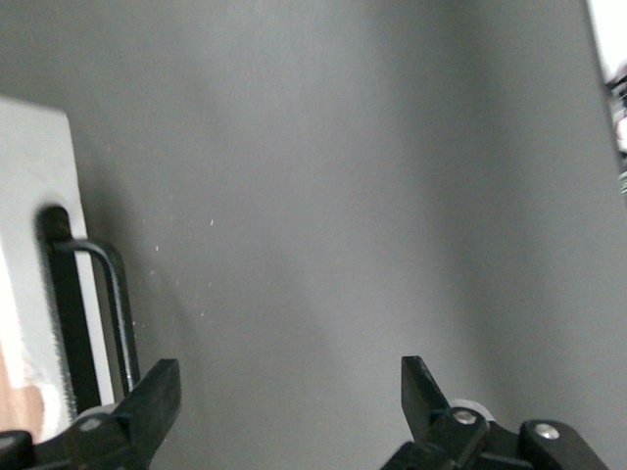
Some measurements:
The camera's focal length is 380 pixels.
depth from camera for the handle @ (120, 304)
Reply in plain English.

224 mm.

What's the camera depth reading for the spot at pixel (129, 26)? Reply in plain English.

The camera is 333 mm from the spot at pixel (129, 26).

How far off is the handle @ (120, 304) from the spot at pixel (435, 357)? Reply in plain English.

~336 mm

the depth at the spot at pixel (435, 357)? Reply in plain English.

The depth is 426 mm.

